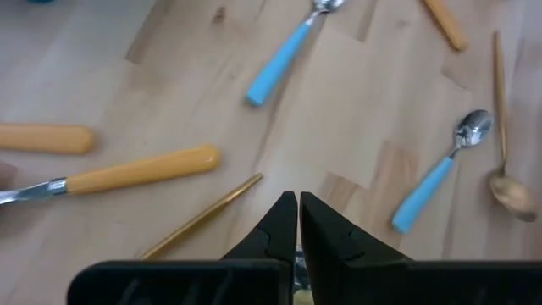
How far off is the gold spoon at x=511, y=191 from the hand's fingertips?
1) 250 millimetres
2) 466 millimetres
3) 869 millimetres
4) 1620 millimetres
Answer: 1)
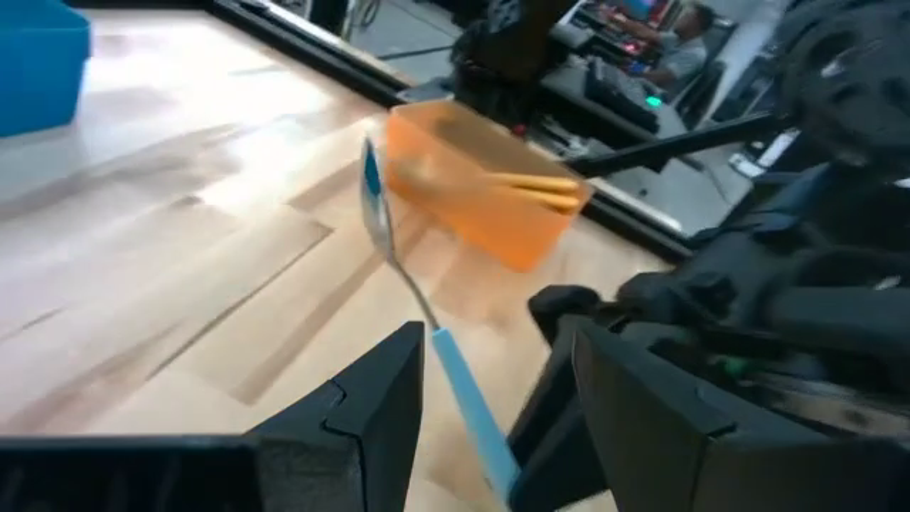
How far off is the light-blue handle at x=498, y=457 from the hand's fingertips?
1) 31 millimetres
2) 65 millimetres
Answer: 2)
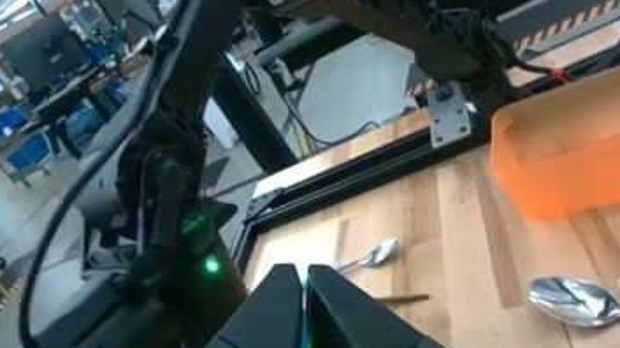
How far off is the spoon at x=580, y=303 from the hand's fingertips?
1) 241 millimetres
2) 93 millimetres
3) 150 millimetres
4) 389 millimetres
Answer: 4)
